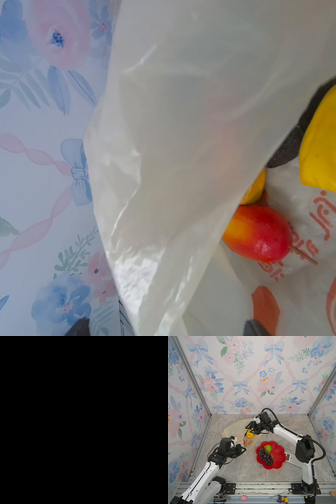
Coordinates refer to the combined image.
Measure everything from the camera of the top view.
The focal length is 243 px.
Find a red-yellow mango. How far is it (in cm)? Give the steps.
Position in the image: (258, 237)
Edges: (249, 259), (275, 210)
Size in pixels = √((275 - 249)² + (259 - 210)²) = 55 px
True size ≈ 4.7 cm
Depth = focal length · true size / size in pixels = 243 · 4.7 / 55 = 20.8 cm
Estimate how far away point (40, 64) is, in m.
0.48
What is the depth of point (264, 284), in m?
0.26
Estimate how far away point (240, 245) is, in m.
0.23
